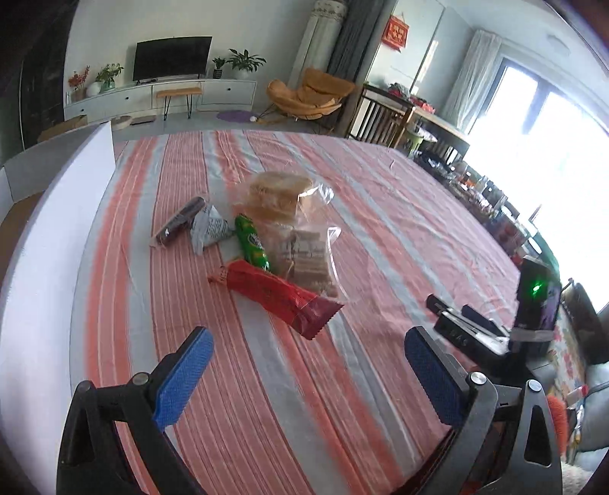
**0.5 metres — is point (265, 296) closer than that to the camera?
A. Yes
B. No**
A.

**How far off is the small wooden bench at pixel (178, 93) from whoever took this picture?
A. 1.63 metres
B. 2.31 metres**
A.

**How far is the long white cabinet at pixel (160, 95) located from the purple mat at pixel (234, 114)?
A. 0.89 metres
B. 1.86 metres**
A.

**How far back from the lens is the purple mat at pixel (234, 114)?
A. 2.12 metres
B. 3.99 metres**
A.

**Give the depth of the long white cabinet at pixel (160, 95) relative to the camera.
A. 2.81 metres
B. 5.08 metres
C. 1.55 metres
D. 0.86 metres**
C.

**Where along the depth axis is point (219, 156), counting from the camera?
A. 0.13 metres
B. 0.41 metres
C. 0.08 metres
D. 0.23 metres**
B.

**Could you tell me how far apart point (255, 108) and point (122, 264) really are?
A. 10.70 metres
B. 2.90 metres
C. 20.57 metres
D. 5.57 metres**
B.

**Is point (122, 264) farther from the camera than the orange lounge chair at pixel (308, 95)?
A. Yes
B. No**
B.

